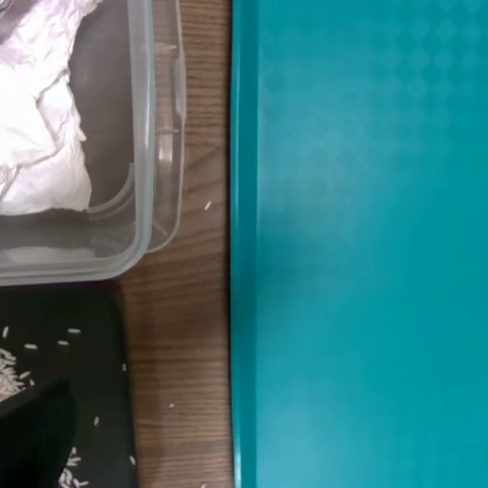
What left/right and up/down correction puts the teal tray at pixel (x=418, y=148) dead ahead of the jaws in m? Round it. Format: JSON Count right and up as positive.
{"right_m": 0.08, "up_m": 0.00}
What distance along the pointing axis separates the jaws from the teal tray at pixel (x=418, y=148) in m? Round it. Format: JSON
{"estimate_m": 0.21}
